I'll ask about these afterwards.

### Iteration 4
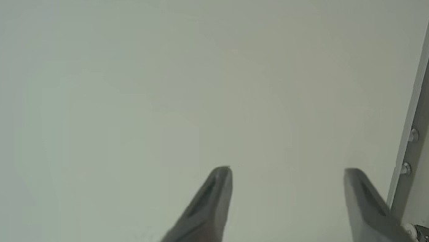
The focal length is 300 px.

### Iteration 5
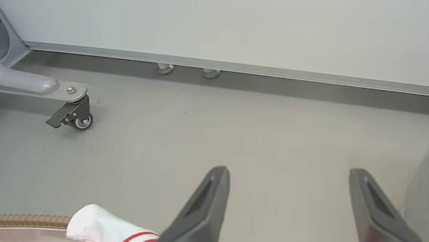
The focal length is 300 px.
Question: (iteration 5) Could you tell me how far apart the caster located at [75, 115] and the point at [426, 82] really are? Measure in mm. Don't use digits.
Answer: Six hundred twenty-one millimetres

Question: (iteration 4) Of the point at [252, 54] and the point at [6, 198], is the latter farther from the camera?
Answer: Yes

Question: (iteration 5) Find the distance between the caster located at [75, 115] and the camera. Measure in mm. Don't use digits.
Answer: Five hundred ninety-nine millimetres

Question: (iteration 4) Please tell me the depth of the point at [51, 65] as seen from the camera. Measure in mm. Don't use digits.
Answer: Six hundred forty millimetres

